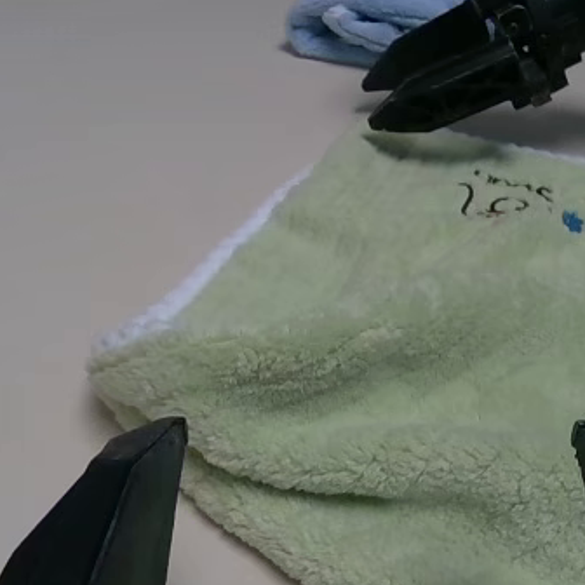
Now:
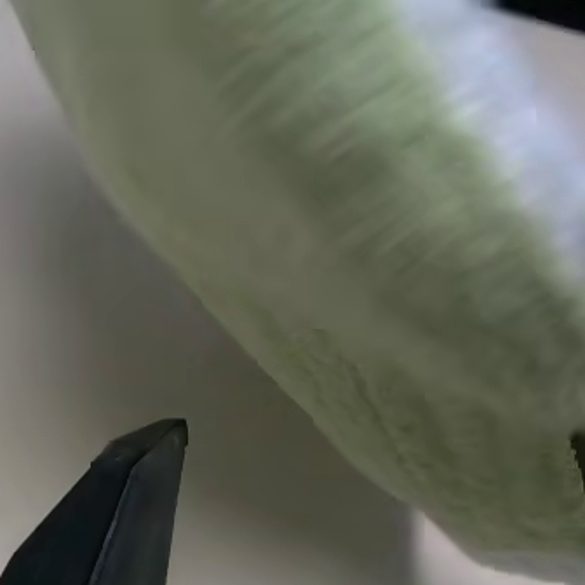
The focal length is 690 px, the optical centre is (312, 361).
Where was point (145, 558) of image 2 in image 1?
on the gripper
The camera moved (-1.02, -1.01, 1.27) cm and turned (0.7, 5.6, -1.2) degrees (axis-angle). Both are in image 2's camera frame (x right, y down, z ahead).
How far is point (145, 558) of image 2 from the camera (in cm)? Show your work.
In image 1: it moves with the camera, so can't triangulate
Depth by eye ≈ 9.8 cm
